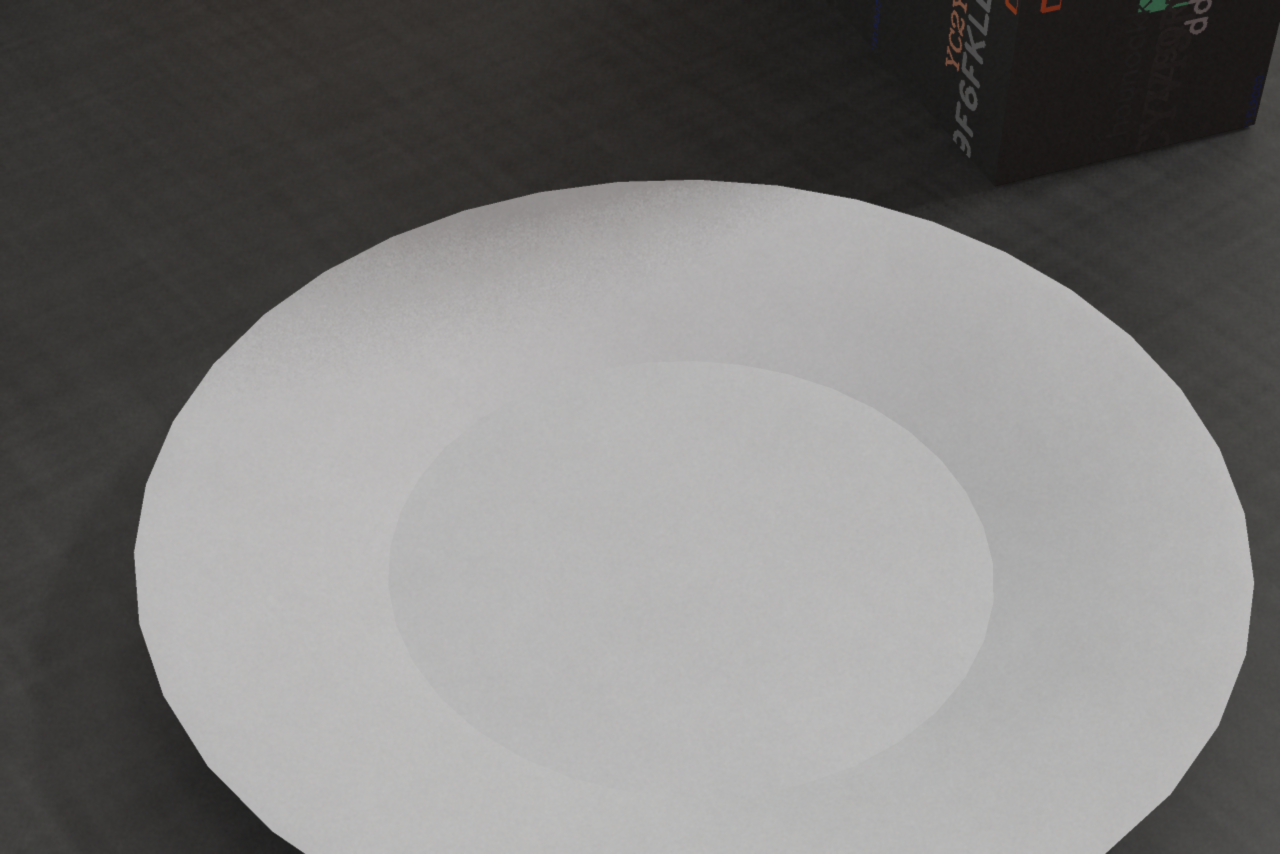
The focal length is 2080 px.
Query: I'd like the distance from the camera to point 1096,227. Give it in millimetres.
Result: It's about 388mm away.
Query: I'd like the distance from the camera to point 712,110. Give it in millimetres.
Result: It's about 416mm away.
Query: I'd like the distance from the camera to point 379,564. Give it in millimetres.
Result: It's about 315mm away.
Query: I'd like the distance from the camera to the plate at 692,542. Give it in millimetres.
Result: It's about 320mm away.
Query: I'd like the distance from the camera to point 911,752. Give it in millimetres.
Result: It's about 288mm away.
